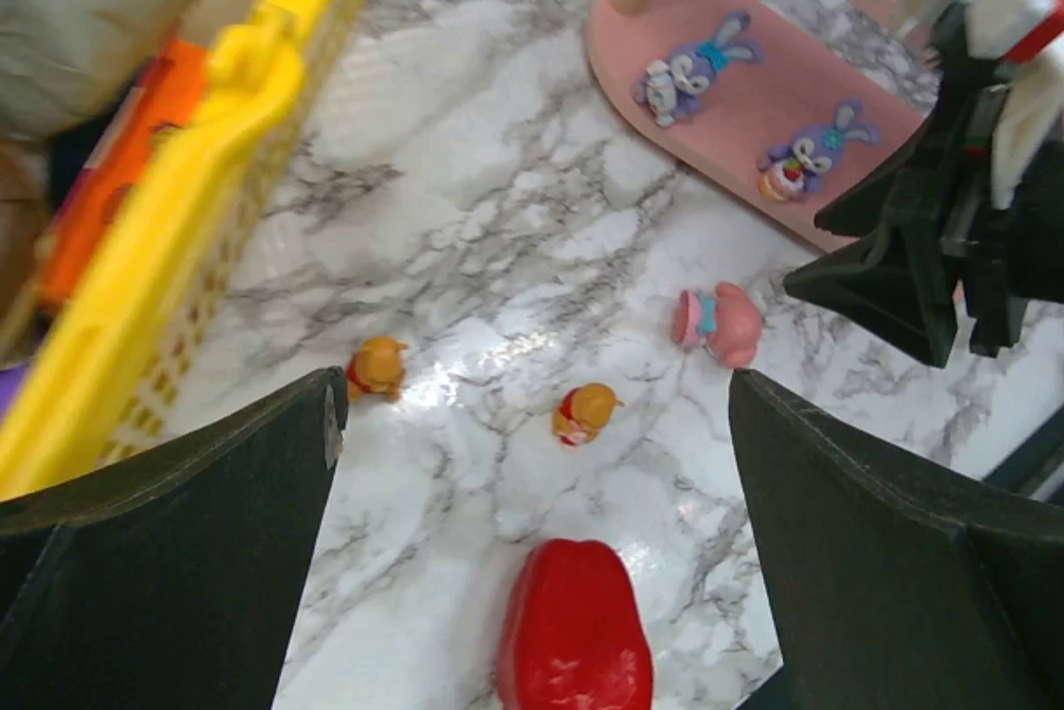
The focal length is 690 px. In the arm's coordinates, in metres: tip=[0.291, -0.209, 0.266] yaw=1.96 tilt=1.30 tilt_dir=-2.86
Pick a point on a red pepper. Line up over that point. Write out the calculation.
Red pepper: pixel (575, 647)
Where the gripper would land: (385, 506)
Error right in the image ≈ 0.085 m
Error up in the image ≈ -0.066 m
Image right, in the arm's axes = (cos(yaw), sin(yaw)) = (cos(1.96), sin(1.96)) = (-0.379, 0.925)
Image up, in the arm's axes = (-sin(yaw), cos(yaw)) = (-0.925, -0.379)
Move = error right × image right + error up × image up = 0.085 × (-0.379, 0.925) + (-0.066) × (-0.925, -0.379) = (0.029, 0.104) m
Goal = tip + move = (0.291, -0.209) + (0.029, 0.104) = (0.320, -0.105) m
Distance to move = √(0.029² + 0.104²) = 0.108 m
Already lined up (within 0.02 m)? 0.108 ≥ 0.02, so no
